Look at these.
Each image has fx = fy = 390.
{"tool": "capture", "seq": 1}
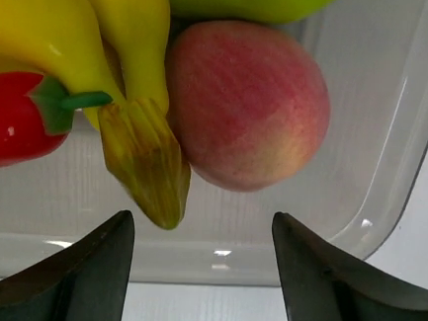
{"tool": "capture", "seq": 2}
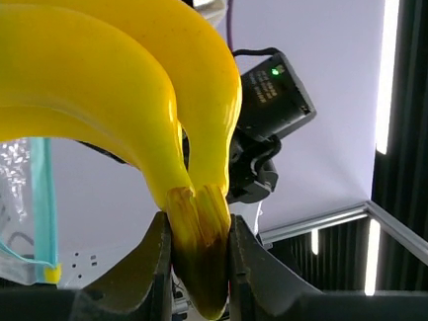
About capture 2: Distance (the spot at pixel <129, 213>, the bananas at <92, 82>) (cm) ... 82.9
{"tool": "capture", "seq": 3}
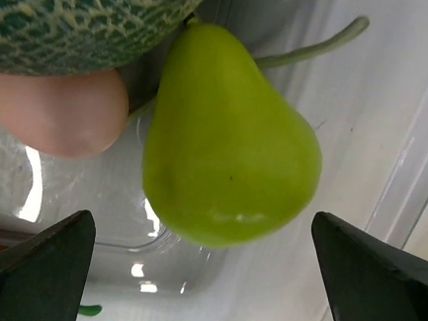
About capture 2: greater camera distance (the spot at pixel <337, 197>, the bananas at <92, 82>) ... spot at pixel <337, 197>
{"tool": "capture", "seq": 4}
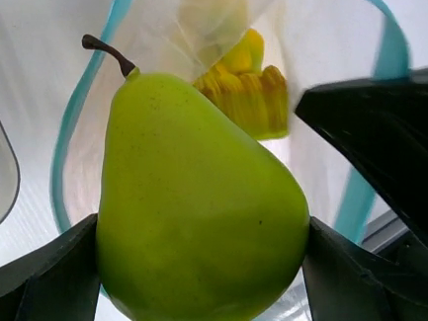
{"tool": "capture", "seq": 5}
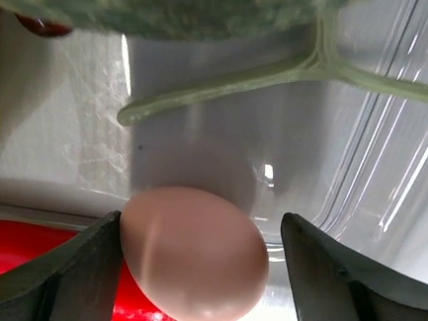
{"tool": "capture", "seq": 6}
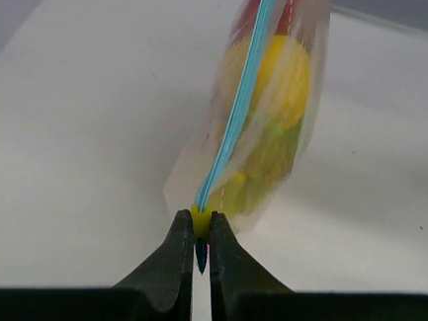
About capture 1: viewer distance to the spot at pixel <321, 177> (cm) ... 24.1
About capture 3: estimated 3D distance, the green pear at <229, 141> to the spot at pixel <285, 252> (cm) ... 13.0
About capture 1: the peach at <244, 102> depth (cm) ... 14.6
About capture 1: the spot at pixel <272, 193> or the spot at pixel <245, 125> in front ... spot at pixel <245, 125>
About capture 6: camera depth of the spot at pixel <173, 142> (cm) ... 49.5
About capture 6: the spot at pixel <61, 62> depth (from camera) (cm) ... 54.4
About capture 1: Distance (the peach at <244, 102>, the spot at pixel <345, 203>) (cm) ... 13.7
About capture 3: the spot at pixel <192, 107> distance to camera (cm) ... 14.2
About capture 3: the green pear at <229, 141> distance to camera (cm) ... 13.9
